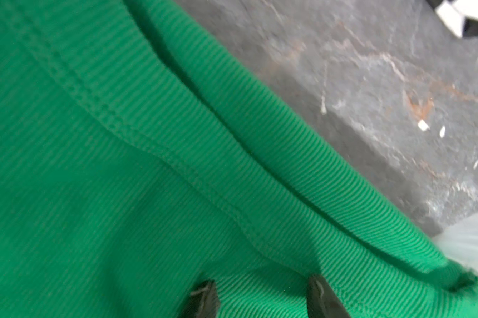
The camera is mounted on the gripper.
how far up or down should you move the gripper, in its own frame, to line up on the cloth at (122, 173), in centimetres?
up: 4.8
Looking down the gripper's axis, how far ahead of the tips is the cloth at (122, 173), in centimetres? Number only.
0.9
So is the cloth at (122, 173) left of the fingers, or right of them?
left
